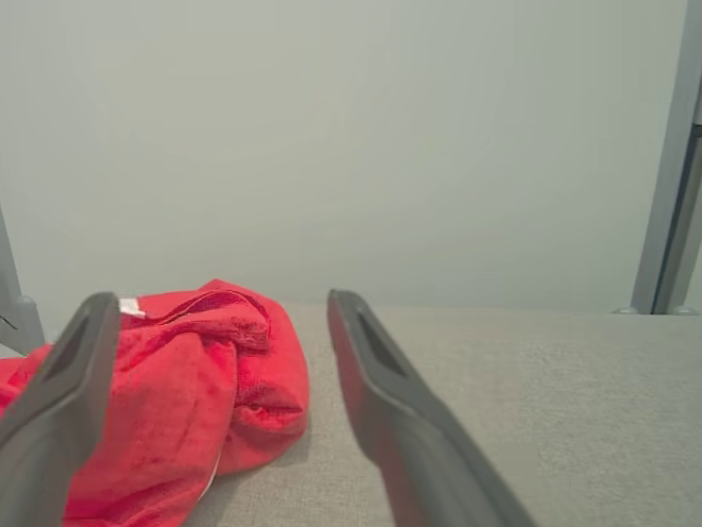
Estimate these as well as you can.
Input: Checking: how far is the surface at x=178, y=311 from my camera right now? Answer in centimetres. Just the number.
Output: 32.8
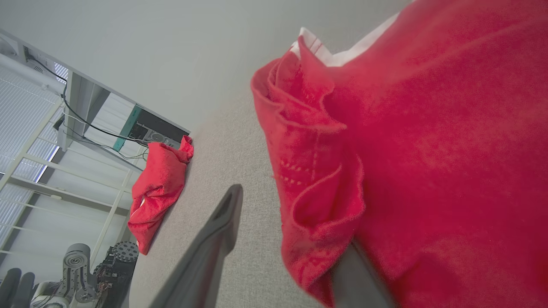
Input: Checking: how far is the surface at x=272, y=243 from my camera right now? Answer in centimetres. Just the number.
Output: 16.8
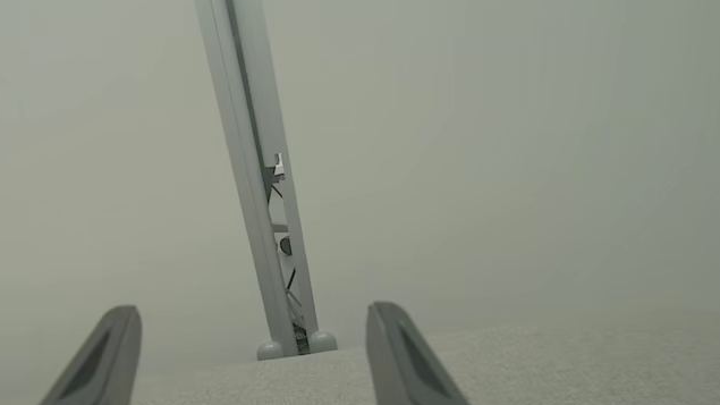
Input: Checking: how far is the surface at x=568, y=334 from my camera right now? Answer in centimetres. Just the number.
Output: 48.1
